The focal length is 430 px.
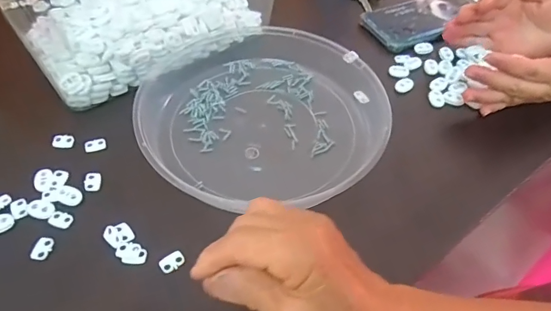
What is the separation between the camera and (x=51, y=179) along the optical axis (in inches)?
14.97

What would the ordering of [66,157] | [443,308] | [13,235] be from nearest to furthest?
[443,308]
[13,235]
[66,157]

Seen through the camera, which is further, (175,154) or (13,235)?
(175,154)

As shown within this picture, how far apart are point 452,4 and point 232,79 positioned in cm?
33.0

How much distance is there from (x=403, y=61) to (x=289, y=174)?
0.711 feet

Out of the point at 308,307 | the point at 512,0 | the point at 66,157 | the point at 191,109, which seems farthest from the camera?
the point at 512,0

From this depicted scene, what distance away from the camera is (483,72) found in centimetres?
42.5

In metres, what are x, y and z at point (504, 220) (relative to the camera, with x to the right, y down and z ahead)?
(0.652, 0.185, 1.218)

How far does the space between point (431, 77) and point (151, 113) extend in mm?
313

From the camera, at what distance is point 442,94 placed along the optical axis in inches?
18.49

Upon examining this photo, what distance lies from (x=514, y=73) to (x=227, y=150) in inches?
11.29

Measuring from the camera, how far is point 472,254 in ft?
4.11

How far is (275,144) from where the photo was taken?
41.8 centimetres

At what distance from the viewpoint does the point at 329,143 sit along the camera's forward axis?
0.42 metres

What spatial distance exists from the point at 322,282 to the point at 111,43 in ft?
1.13

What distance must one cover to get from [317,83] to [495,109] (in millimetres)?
187

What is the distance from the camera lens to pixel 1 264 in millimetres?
330

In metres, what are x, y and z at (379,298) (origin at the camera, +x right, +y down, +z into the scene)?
(0.056, 0.076, 0.229)

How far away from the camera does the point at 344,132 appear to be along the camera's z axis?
0.43 meters

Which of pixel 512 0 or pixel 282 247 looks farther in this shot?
pixel 512 0

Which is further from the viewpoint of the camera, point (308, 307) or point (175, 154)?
point (175, 154)

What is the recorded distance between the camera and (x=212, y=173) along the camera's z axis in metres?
0.39

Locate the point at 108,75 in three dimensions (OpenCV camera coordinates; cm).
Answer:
(-17.2, -8.2, 44.0)
